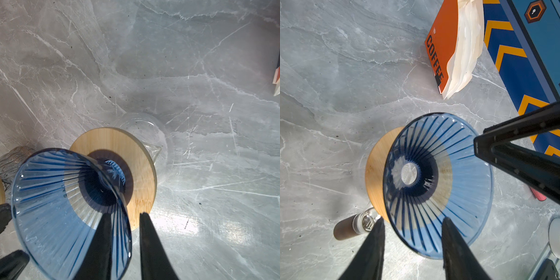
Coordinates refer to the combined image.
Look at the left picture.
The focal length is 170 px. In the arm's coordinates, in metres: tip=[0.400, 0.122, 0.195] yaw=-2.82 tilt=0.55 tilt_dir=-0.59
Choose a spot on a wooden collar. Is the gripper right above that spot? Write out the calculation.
Wooden collar: at (138, 162)
Where the gripper would land: (150, 183)
Offset right in the image: about -0.010 m
Offset up in the image: about 0.016 m
Image right, in the arm's axes = (cos(yaw), sin(yaw)) = (cos(-2.82), sin(-2.82)) = (-0.949, -0.316)
Image up, in the arm's axes = (-sin(yaw), cos(yaw)) = (0.316, -0.949)
Move = offset right * image right + offset up * image up = -0.010 * (-0.949, -0.316) + 0.016 * (0.316, -0.949) = (0.015, -0.012) m
Goal = tip + move = (0.400, 0.122) + (0.015, -0.012) = (0.415, 0.110) m
Distance to move = sqrt(0.015^2 + (-0.012)^2) = 0.019 m
Lined up (within 0.02 m)? 0.019 < 0.02, so yes
